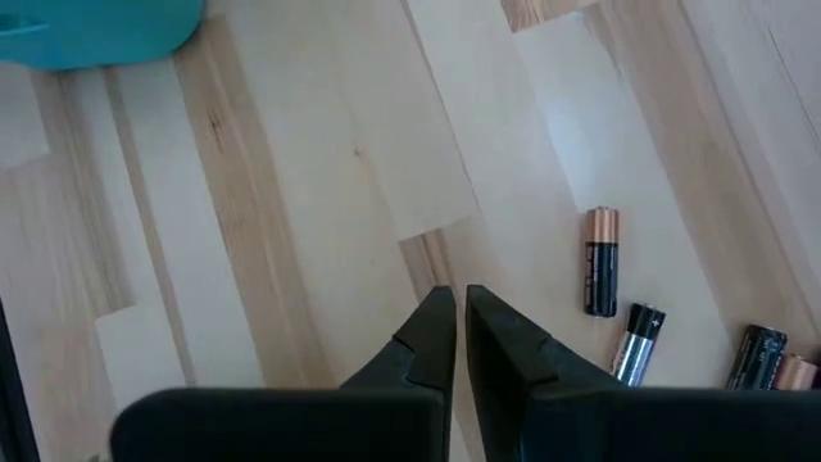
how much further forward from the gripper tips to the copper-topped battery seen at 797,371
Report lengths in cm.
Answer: 5.0 centimeters
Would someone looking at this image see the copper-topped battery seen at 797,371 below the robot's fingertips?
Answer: yes
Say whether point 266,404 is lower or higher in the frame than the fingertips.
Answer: lower
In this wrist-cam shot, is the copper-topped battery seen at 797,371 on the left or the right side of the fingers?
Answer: right
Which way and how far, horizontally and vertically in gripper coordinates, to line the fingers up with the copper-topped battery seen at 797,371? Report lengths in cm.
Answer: right: 15.3 centimeters, down: 6.1 centimeters
